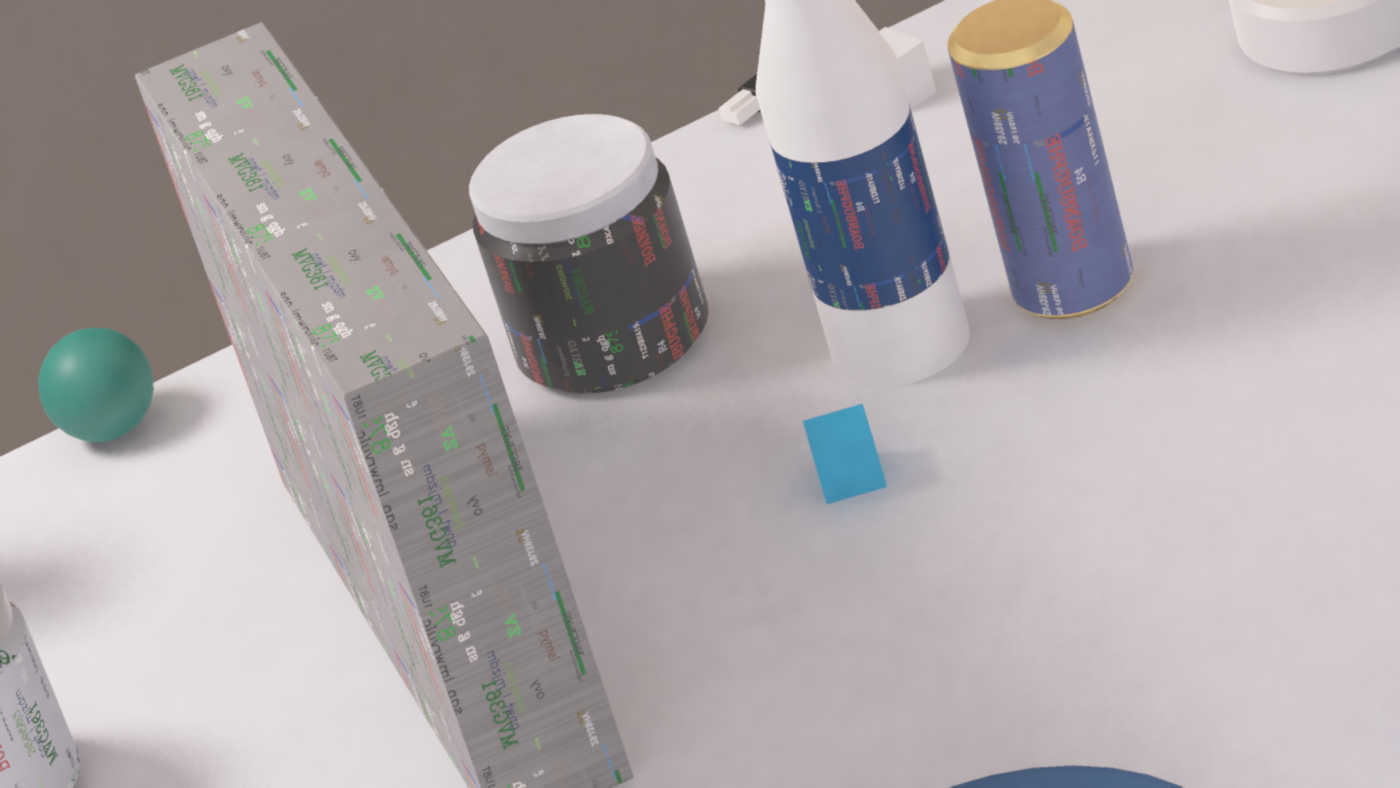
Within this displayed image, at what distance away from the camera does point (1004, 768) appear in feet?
6.42

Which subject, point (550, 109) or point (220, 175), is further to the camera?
point (550, 109)

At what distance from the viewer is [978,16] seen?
7.055 feet

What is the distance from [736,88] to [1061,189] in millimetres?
696

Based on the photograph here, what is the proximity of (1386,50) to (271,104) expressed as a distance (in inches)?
20.74

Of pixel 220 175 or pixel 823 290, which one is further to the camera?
pixel 823 290

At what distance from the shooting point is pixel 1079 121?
2145 millimetres

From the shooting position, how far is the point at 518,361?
7.388 feet

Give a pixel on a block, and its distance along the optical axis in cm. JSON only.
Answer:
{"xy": [844, 453], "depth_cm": 211.4}

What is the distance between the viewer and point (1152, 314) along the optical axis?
218.1 centimetres

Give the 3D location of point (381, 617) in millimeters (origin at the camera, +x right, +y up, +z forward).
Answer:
(-128, -90, 2076)

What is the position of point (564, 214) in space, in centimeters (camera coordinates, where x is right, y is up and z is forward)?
(-5.7, 7.6, 218.4)

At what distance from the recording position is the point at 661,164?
2.23 metres

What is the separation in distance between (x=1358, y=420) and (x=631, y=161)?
0.34 meters

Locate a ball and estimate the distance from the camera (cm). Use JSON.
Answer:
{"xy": [96, 384], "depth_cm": 227.2}

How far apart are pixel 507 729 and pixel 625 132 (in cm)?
34.9

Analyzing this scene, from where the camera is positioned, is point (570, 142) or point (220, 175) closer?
point (220, 175)

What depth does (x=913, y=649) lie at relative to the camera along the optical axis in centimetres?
203.1

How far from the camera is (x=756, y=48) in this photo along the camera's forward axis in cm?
282.8
